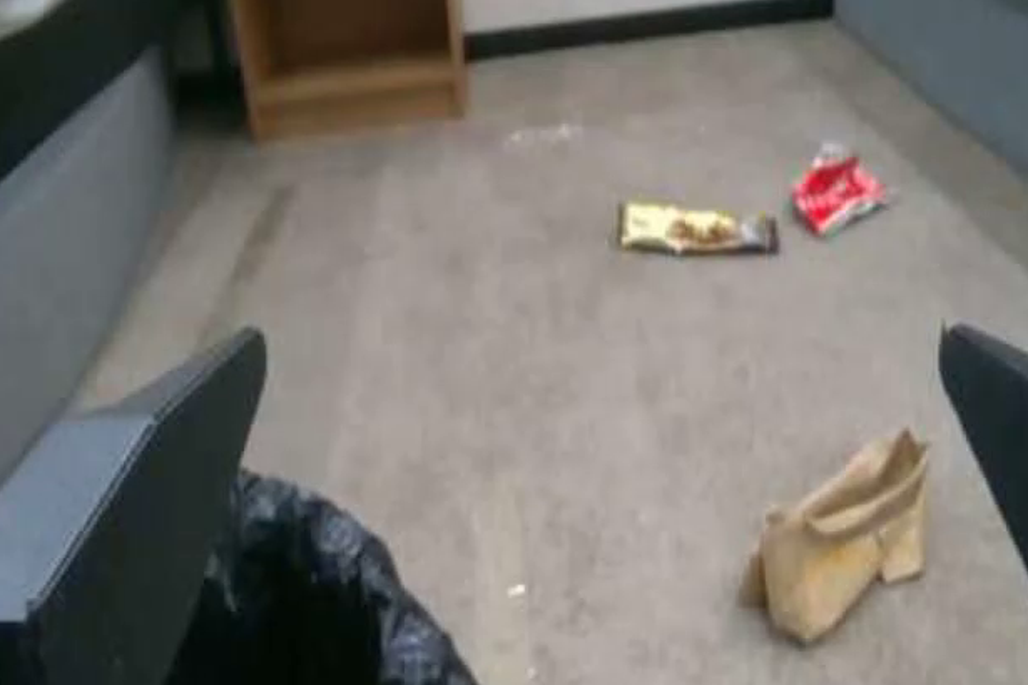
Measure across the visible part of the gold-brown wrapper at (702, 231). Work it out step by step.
Physical size ≈ 20.3 cm
Edge pixels: (617, 223), (777, 239)
Size in the image = sqrt((777 - 617)^2 + (239 - 223)^2) = 161 px
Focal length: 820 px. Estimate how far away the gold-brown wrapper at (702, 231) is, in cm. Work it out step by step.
Depth = focal length * physical size / size in the image = 820 * 20.3 / 161 = 103.4 cm
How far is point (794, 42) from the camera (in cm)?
171.8
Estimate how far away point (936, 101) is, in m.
1.338
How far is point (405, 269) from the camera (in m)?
1.087
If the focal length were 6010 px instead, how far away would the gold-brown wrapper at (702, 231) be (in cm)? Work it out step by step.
Depth = focal length * physical size / size in the image = 6010 * 20.3 / 161 = 757.8 cm
